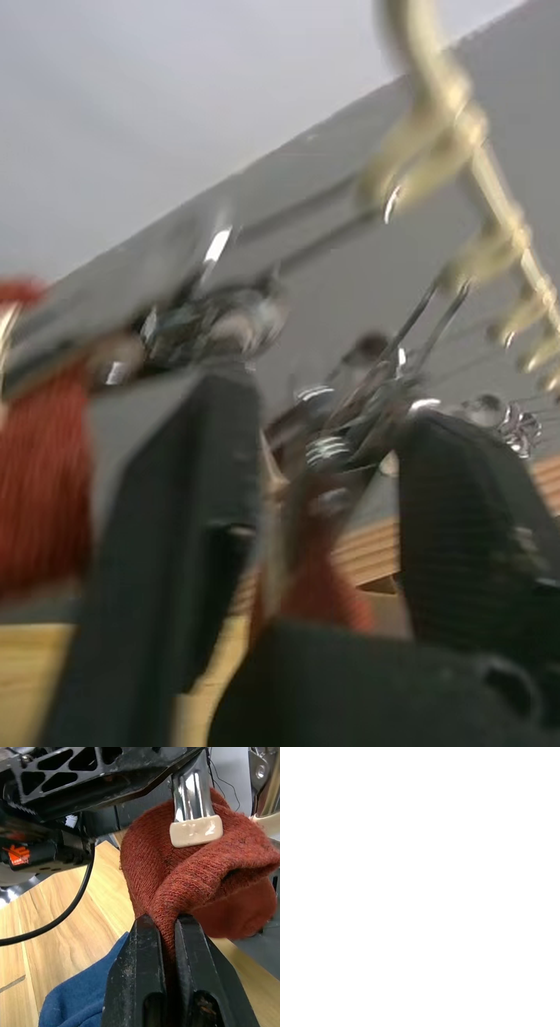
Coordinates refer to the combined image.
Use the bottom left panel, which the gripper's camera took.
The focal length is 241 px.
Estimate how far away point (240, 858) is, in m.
0.09
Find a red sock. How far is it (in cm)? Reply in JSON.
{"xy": [203, 879], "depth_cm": 8.4}
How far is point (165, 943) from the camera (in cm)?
7.8
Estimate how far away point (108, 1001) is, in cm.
5.8
